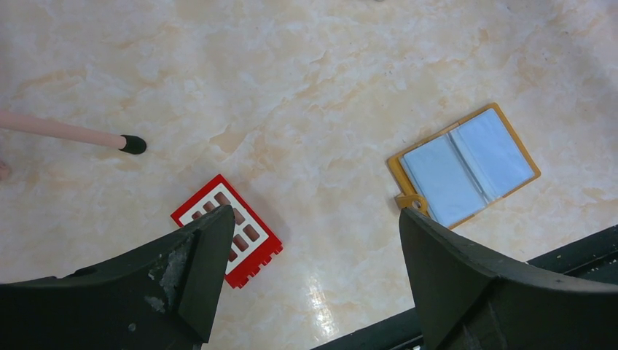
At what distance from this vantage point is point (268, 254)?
1.019ft

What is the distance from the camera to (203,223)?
0.118m

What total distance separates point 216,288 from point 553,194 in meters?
0.412

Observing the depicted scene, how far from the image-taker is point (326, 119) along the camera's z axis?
370 millimetres

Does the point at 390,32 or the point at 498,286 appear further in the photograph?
the point at 390,32

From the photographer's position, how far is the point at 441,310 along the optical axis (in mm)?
98

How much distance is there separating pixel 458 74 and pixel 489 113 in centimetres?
6.3

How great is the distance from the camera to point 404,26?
0.398 m

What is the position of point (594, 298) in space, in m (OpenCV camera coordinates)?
(0.040, 0.018, 0.044)

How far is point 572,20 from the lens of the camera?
0.418 m

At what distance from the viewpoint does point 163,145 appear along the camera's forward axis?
0.351 m

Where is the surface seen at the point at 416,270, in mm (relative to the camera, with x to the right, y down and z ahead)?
(40, 37, 123)

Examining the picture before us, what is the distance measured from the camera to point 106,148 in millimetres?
346

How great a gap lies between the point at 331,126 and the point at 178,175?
18.1 centimetres

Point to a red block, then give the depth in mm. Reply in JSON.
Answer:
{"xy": [257, 252], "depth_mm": 309}

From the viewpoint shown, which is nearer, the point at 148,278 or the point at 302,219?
the point at 148,278

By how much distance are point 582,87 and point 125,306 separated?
1.742 feet

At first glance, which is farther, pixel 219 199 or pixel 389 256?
pixel 389 256
